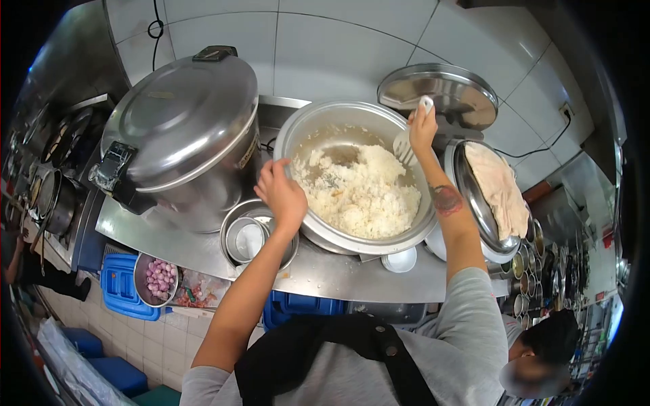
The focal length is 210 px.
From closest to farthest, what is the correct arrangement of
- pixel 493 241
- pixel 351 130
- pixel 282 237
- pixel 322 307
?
1. pixel 282 237
2. pixel 493 241
3. pixel 351 130
4. pixel 322 307

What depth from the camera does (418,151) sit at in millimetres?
417

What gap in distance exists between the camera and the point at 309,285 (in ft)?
1.94

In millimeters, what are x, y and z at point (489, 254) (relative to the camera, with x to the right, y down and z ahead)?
(492, 123, 433)

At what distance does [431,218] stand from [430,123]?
0.737ft

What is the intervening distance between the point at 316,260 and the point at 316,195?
203 mm

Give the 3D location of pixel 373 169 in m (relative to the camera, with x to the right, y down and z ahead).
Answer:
(0.168, -0.124, 0.601)

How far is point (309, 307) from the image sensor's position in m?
0.83

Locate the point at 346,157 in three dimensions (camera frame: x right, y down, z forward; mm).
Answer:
(93, -172, 645)

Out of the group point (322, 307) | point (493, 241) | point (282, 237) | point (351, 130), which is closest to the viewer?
point (282, 237)

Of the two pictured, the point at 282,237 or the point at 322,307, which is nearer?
the point at 282,237

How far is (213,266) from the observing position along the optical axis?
55.5 centimetres

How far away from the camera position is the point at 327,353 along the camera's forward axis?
21.4cm

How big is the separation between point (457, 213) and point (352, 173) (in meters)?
0.32

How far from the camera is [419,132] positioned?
1.324ft

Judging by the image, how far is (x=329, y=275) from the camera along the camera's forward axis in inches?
24.01

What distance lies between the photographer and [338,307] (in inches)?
32.92

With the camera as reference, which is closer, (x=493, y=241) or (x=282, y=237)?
(x=282, y=237)

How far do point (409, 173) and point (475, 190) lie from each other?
0.705 ft

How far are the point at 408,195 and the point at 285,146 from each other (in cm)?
35.5

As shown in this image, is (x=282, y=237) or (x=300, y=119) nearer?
(x=282, y=237)

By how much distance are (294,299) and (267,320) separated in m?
0.15

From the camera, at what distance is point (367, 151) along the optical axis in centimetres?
59.8
